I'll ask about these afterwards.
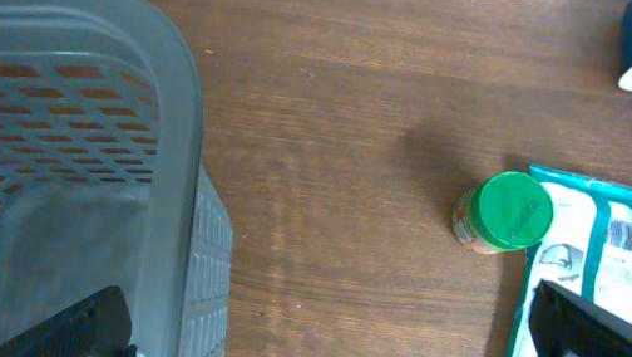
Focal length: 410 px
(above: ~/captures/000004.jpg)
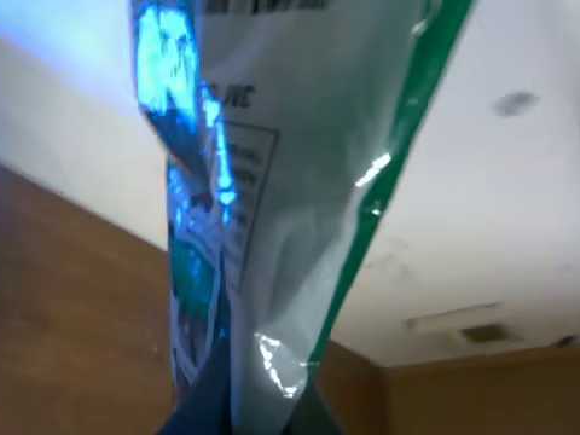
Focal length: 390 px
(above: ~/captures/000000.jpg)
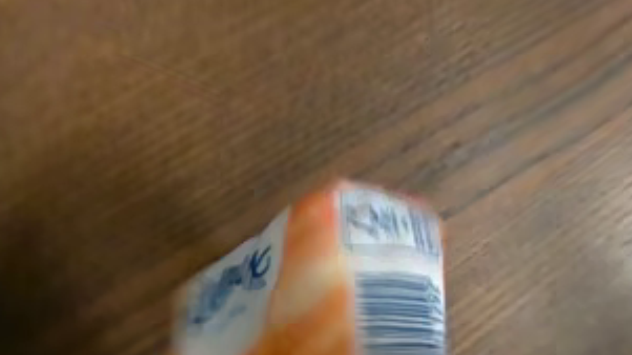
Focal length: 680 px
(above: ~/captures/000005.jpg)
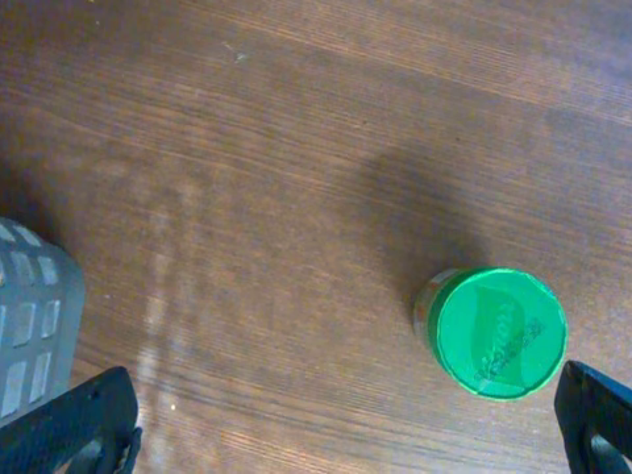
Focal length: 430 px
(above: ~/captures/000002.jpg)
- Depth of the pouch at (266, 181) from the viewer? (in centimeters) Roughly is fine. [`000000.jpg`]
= 7
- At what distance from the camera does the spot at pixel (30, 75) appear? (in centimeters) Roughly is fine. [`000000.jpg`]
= 23
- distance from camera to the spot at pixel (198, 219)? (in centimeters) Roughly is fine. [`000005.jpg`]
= 16
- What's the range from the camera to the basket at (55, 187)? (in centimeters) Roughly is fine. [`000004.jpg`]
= 42
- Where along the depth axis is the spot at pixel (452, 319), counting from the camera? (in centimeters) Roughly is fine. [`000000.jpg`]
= 57
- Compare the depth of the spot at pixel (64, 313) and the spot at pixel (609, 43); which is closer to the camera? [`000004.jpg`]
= spot at pixel (64, 313)
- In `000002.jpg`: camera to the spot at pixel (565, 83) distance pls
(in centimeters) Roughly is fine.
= 30
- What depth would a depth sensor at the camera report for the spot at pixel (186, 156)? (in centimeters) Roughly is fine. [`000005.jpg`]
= 16
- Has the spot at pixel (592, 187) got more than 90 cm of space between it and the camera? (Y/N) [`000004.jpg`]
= N
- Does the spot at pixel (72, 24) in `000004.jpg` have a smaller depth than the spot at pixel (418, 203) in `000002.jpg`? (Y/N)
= Y
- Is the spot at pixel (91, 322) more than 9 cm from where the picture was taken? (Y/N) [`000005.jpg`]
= Y
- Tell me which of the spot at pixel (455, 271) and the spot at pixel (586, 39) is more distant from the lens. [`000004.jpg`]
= spot at pixel (586, 39)
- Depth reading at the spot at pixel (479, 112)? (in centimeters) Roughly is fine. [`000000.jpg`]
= 26
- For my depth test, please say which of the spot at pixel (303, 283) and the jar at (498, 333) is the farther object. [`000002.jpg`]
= spot at pixel (303, 283)
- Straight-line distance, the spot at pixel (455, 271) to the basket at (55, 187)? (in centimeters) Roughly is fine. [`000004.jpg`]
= 42
